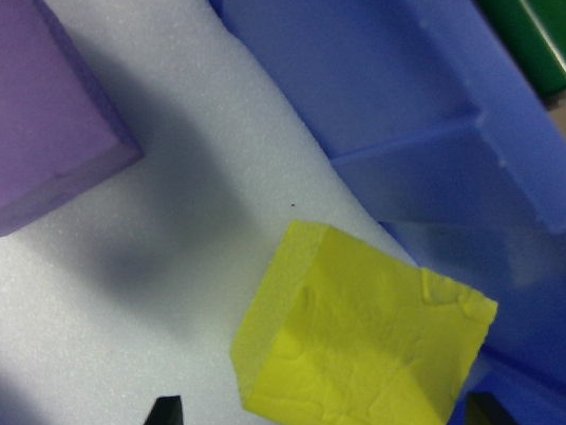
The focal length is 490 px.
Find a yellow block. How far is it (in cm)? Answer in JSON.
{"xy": [364, 375], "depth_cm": 14.5}
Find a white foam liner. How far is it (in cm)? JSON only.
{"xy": [154, 297], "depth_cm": 19.3}
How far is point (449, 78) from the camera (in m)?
0.10
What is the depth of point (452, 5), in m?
0.09
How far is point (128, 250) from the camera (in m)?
0.19
